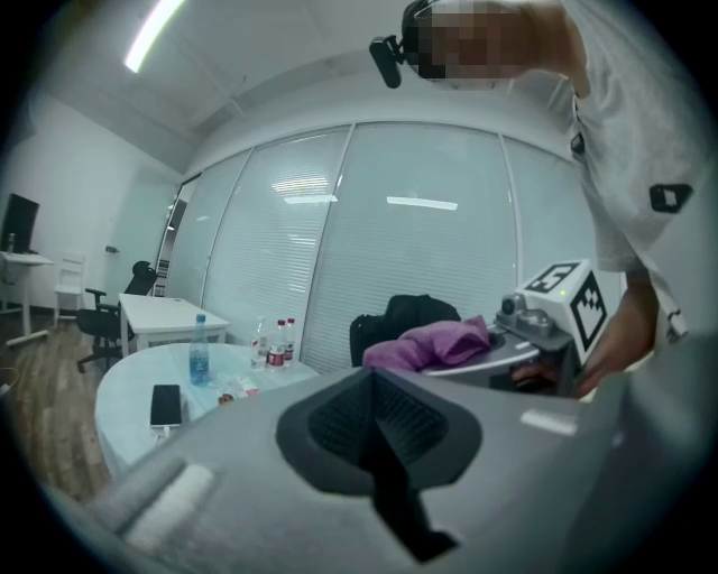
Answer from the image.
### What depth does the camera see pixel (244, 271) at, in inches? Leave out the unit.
44.2

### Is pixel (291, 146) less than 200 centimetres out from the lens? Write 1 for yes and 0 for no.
1

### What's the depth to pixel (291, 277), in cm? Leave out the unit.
101.6

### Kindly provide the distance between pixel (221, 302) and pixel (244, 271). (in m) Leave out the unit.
0.360

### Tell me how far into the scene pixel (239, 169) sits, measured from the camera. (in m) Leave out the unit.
1.362

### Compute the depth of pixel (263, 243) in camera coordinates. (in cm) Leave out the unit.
111.0

